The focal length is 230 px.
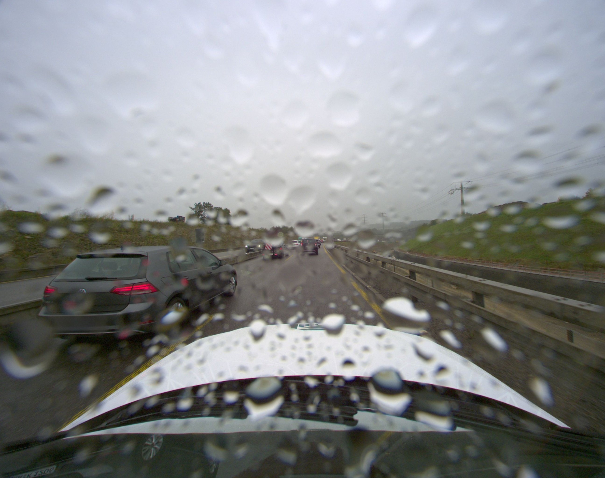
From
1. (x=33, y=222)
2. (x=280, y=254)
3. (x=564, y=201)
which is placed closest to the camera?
(x=280, y=254)

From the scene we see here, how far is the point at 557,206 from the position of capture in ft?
215

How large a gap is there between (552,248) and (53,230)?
7932cm

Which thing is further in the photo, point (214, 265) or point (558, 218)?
point (558, 218)

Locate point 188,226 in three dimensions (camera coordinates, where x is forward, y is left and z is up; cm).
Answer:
(4772, 2484, 237)

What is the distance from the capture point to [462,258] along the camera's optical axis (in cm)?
6790

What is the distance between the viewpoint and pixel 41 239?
18131 millimetres

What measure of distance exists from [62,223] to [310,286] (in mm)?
25649

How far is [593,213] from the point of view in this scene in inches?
2045

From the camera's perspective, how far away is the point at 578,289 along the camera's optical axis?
35224 millimetres

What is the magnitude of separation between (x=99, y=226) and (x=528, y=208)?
114m

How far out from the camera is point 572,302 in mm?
35788

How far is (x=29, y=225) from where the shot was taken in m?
19.1

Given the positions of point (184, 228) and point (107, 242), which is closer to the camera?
point (107, 242)

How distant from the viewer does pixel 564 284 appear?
37382 millimetres

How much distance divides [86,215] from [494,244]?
91.1m

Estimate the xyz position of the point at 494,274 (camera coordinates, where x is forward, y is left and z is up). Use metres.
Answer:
(53.54, -44.40, -8.52)

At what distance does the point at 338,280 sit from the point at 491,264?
63799 mm

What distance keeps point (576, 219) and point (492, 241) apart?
2062cm

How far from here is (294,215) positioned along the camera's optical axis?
17.5 metres

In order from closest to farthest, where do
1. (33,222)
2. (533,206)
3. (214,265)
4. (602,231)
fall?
(214,265) < (33,222) < (602,231) < (533,206)

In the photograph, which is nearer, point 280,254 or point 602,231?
point 280,254

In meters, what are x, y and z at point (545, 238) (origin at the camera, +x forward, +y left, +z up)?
(52.56, -55.39, -0.27)
